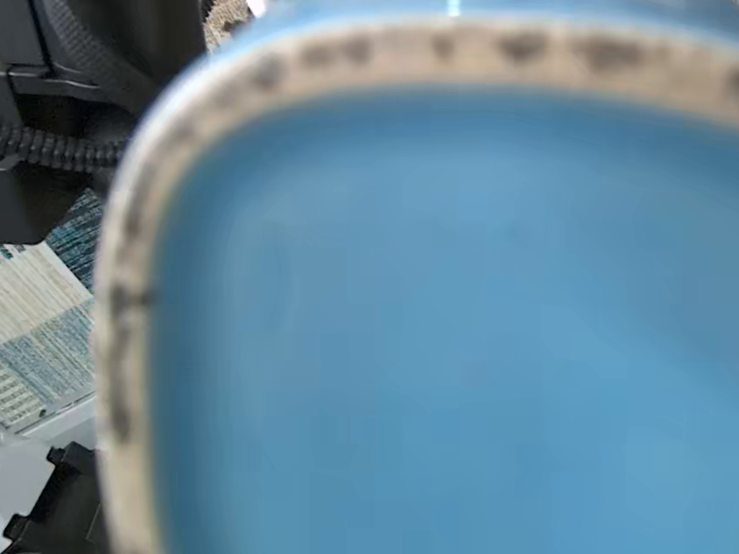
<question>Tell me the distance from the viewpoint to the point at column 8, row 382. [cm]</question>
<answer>About 81.6 cm from the camera.</answer>
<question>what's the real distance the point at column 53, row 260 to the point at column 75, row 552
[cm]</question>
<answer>Estimated: 37.7 cm.</answer>
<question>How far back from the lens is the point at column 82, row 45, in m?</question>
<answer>Somewhere near 0.238 m.</answer>
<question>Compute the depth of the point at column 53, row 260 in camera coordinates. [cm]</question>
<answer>73.7 cm.</answer>
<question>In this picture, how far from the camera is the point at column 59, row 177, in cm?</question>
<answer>Approximately 27.9 cm.</answer>
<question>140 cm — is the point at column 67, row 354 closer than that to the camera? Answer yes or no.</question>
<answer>yes</answer>
